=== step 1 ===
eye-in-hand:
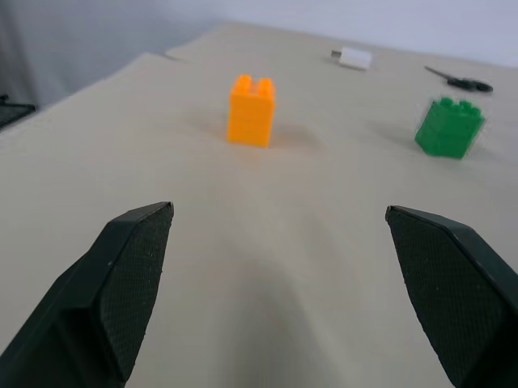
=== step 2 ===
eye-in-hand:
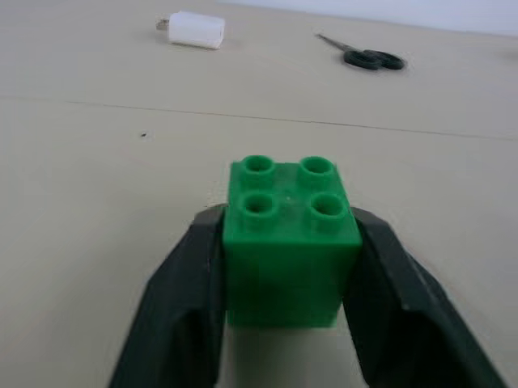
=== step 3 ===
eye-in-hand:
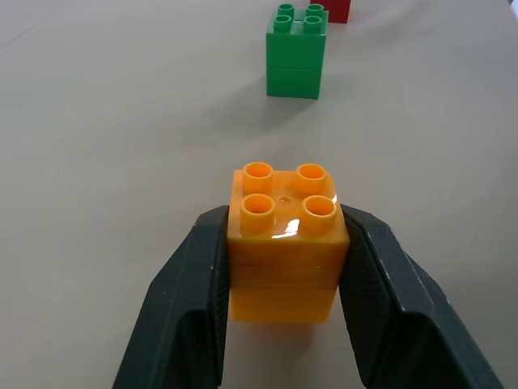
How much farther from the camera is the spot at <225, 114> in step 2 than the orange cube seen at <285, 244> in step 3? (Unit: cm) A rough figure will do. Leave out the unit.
12
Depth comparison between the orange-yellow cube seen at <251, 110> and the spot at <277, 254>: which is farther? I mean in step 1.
orange-yellow cube seen at <251, 110>
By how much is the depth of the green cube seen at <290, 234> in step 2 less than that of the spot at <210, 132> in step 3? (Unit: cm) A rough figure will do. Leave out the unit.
10
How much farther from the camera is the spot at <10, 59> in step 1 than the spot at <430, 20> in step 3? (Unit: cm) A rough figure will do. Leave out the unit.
71
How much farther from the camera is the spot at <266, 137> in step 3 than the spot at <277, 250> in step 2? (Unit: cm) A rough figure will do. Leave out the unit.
10
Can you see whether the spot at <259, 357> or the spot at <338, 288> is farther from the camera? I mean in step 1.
spot at <338, 288>
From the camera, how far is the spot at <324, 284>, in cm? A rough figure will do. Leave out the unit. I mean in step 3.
9
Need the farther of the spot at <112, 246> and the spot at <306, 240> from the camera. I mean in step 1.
spot at <306, 240>
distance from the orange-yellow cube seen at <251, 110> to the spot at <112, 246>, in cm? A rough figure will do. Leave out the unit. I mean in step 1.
17
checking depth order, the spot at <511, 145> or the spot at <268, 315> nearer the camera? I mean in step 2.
spot at <268, 315>
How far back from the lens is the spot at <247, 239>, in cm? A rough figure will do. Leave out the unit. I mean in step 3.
8
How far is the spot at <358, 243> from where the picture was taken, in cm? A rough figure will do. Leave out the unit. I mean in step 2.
7
